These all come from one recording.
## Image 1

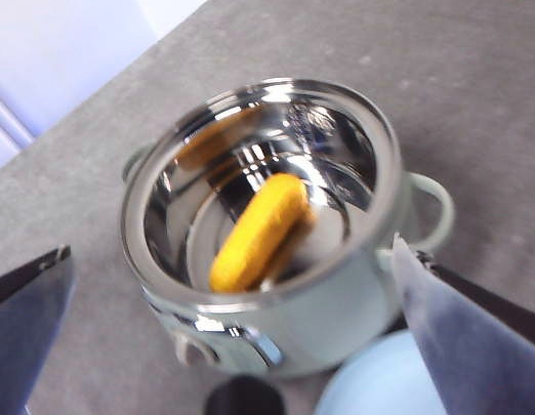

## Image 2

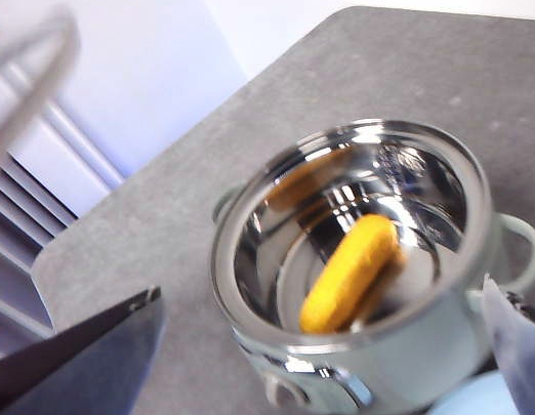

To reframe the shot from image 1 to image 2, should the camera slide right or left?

left

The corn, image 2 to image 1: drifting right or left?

left

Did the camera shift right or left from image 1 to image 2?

left

